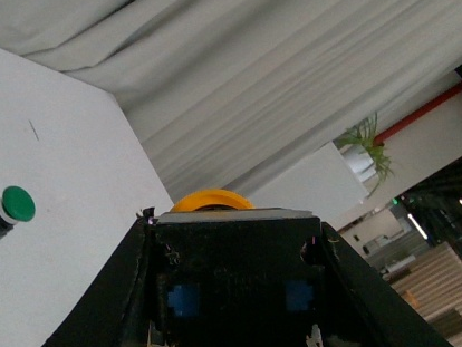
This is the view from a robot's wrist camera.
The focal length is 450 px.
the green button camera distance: 16.3 in
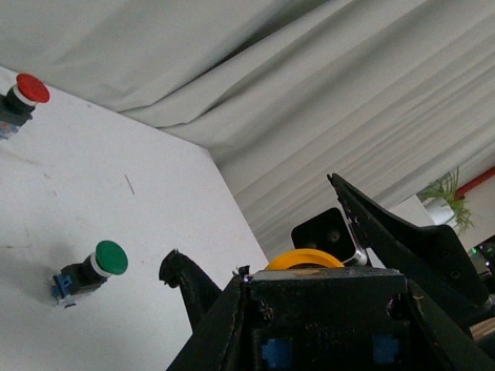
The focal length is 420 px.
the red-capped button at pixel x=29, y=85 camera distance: 17.7 in
